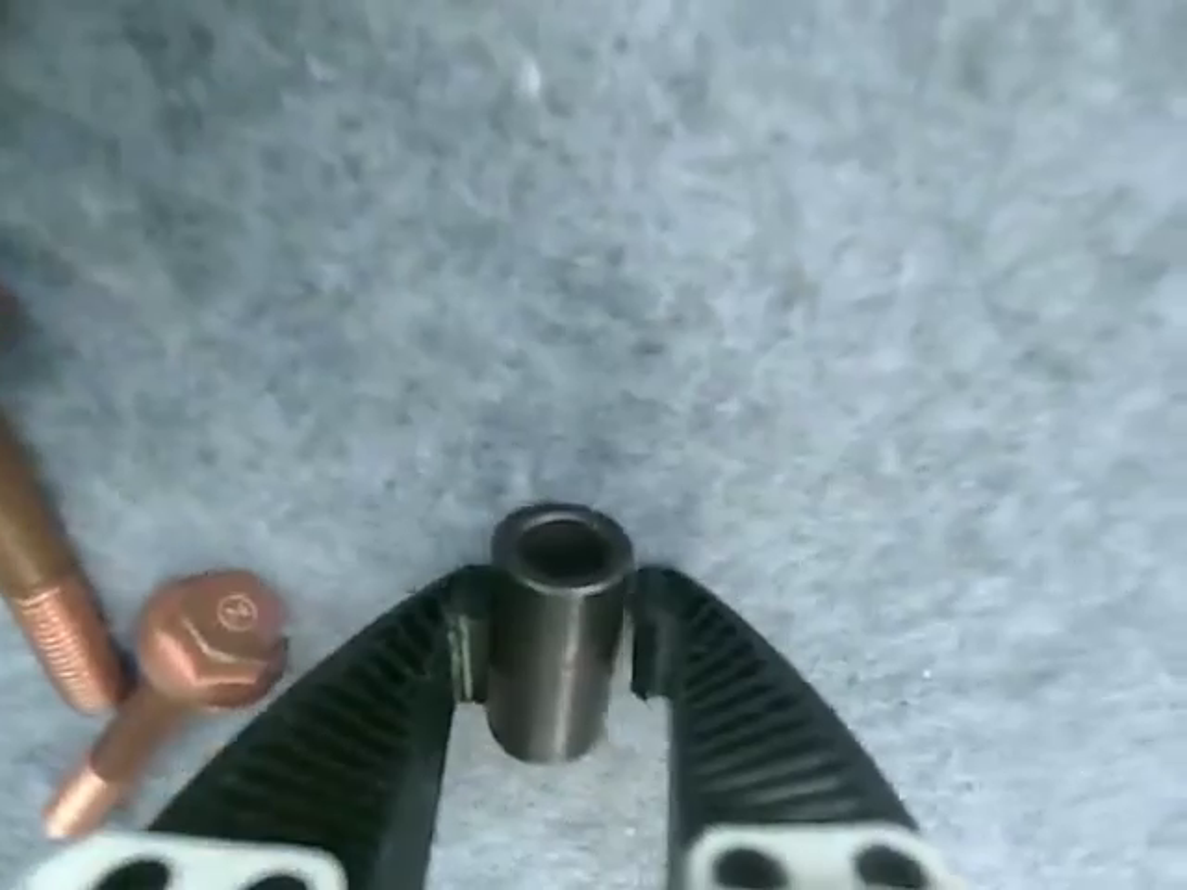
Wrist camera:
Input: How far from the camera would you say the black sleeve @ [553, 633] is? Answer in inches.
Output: 4.2 inches.
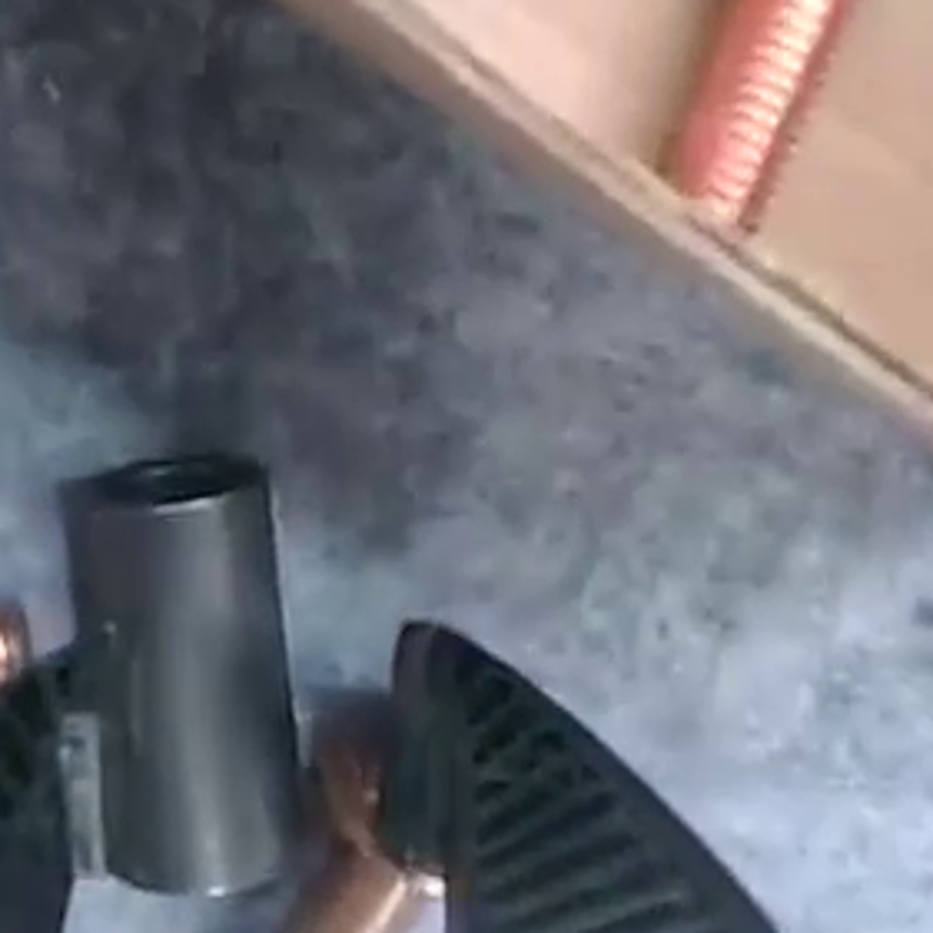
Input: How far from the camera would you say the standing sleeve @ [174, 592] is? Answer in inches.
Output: 4.3 inches.
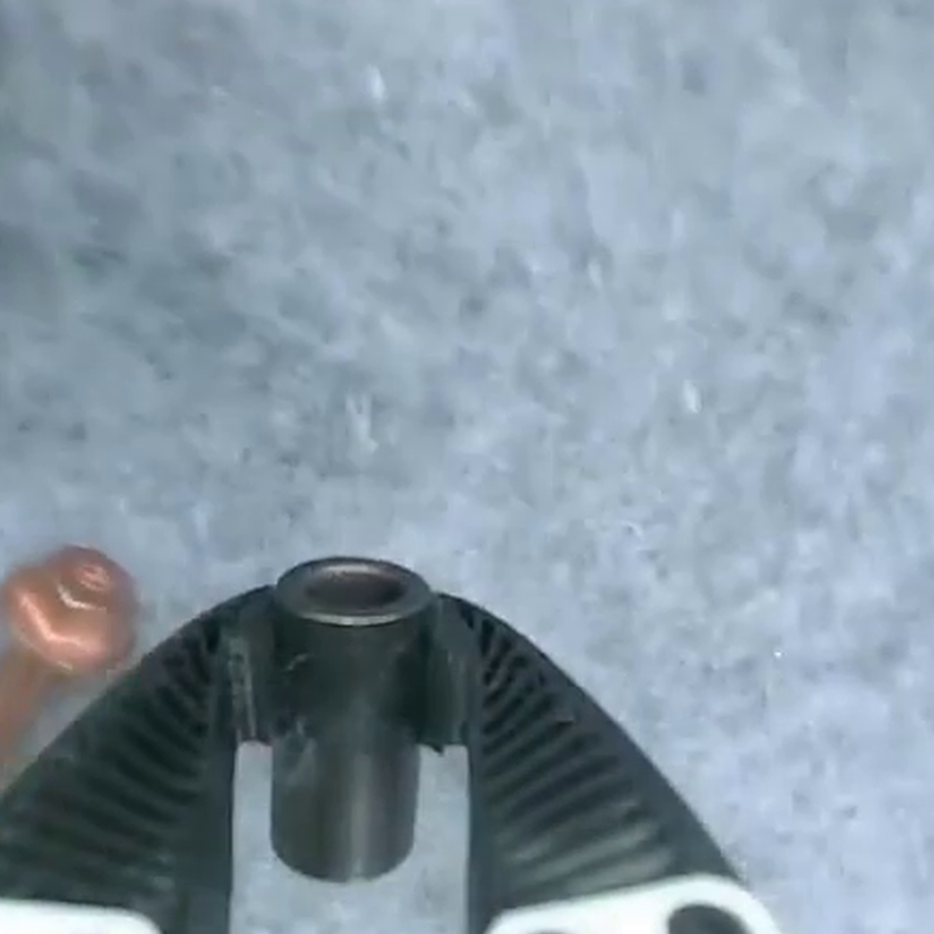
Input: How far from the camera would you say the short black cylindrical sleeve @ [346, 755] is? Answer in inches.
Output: 4.6 inches.
